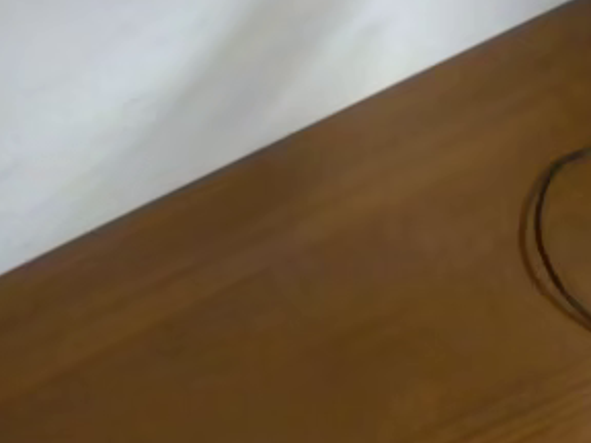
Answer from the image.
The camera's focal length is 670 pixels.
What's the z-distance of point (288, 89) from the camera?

The image puts point (288, 89) at a depth of 741 mm.

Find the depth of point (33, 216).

Point (33, 216) has a depth from the camera of 717 mm.

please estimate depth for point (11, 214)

Point (11, 214) is at a depth of 704 mm.

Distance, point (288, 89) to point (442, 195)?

distance from point (288, 89) to point (442, 195) is roughly 205 mm

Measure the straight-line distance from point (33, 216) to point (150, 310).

The distance separating point (33, 216) and point (150, 310) is roughly 164 mm.

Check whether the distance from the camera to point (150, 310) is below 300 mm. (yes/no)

no

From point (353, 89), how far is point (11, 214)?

Point (353, 89) and point (11, 214) sit about 408 mm from each other.

